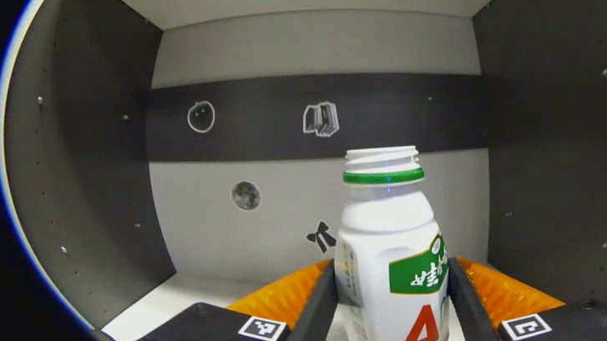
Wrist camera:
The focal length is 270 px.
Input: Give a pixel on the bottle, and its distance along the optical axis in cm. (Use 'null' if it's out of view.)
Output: (392, 273), 11 centimetres
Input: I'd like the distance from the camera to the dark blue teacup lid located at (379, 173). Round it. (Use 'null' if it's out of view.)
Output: null
